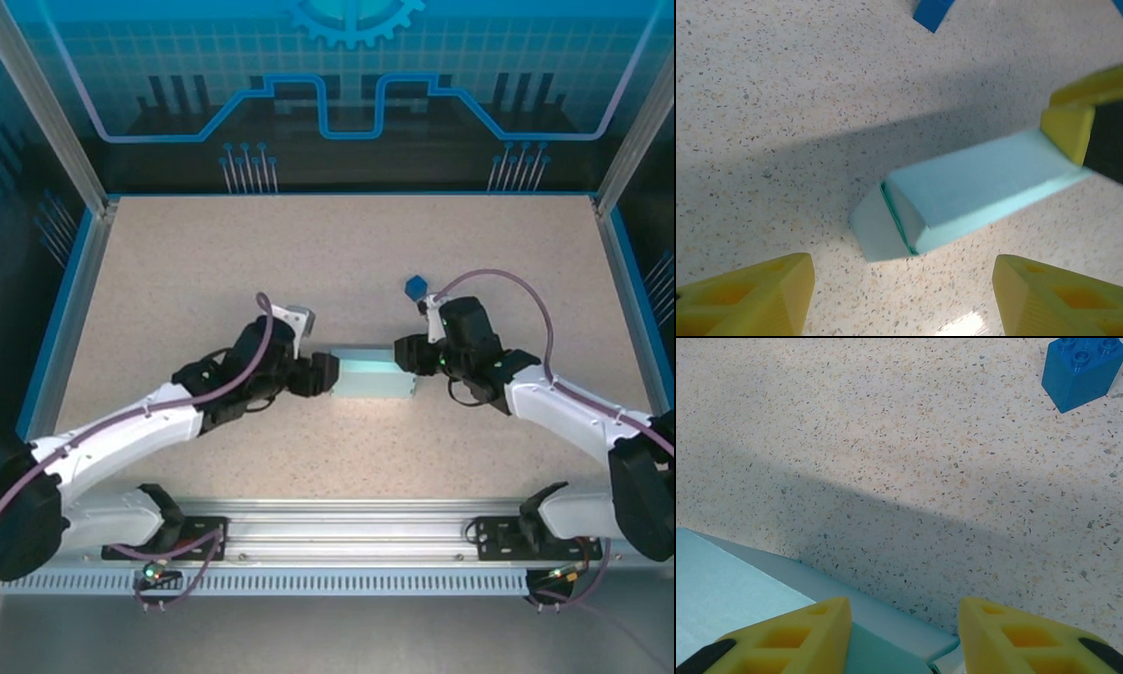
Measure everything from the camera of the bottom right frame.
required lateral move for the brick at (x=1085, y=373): right
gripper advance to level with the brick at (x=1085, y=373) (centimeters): 11.9
